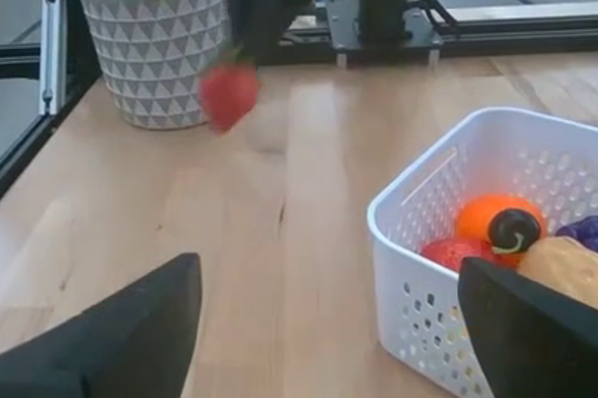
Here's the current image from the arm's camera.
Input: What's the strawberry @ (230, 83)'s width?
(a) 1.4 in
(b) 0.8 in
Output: (a)
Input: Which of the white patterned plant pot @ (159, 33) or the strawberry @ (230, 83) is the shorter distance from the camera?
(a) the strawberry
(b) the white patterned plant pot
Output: (a)
